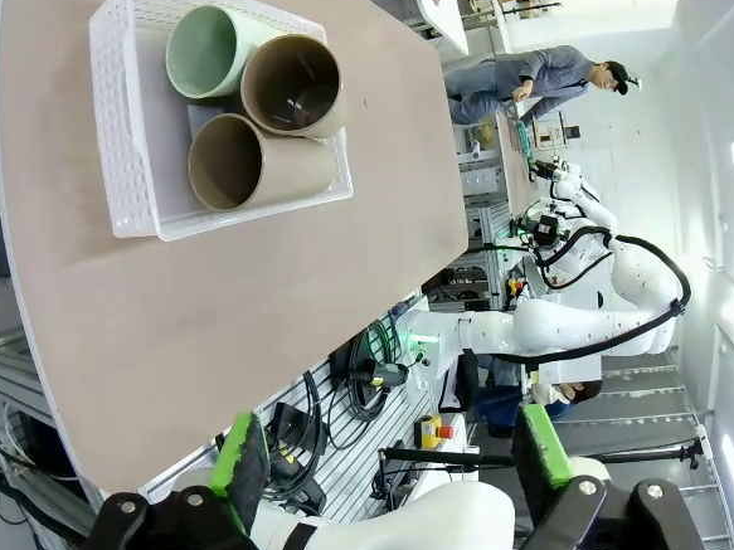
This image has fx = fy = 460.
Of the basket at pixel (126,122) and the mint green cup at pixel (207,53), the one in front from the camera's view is the basket.
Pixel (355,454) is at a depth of 35.4 inches.
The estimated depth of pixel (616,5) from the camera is 127.8 inches.
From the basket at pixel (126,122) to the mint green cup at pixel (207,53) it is 5.7 inches.
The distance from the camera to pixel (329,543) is 16.9 inches.
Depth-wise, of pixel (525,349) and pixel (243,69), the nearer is pixel (243,69).
